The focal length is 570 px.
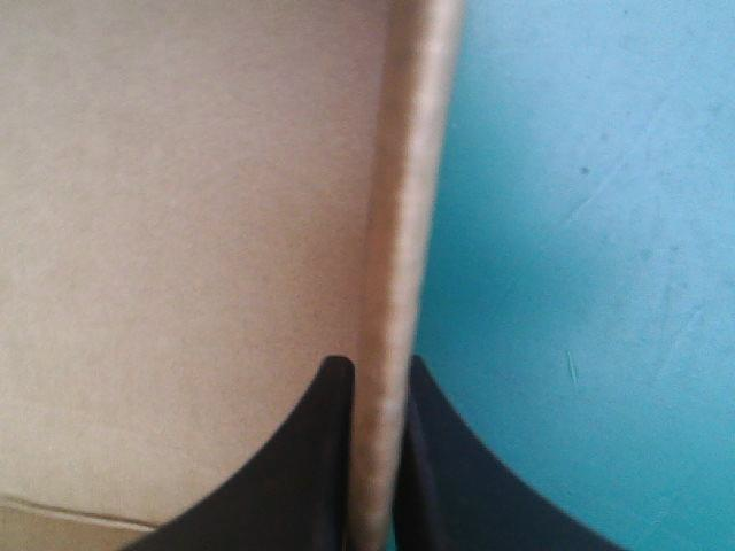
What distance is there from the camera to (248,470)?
0.252ft

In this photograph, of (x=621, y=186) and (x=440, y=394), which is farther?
(x=621, y=186)

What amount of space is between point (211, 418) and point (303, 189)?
0.234 ft

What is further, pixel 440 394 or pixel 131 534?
pixel 131 534

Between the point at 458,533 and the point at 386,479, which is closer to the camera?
the point at 458,533

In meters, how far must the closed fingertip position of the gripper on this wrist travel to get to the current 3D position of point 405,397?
0.025

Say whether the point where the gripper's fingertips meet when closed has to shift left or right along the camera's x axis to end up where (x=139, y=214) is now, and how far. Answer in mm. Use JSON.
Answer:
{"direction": "left", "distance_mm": 61}

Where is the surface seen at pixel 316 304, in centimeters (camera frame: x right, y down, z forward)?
(-1.3, 1.5, 14.8)

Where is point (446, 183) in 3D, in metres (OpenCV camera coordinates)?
(0.022, -0.018, 0.156)

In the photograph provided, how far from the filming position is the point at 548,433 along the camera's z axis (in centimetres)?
16.7

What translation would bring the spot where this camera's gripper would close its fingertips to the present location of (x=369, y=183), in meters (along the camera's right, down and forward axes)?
(-0.001, -0.048, 0.017)

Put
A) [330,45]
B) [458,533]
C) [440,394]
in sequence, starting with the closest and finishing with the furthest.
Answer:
[458,533] < [440,394] < [330,45]

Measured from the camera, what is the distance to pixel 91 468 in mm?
178

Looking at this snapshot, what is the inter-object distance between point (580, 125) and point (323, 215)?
7.0cm

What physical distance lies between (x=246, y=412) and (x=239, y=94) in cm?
8.5

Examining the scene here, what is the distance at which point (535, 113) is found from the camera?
14.8 cm

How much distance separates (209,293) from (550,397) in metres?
0.101

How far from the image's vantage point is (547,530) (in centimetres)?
6.3

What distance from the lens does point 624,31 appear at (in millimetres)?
141

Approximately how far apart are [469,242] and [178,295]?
0.080 metres

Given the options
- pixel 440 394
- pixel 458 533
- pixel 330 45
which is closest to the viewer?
pixel 458 533

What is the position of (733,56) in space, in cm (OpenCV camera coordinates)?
(8.8, -4.6, 13.8)

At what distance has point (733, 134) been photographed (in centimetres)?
14.2

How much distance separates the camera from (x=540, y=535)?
62 mm

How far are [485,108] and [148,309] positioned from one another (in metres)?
0.105

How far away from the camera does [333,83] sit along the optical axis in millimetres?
136

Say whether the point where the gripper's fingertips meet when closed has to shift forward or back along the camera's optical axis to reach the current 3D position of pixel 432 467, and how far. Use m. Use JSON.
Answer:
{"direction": "back", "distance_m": 0.044}
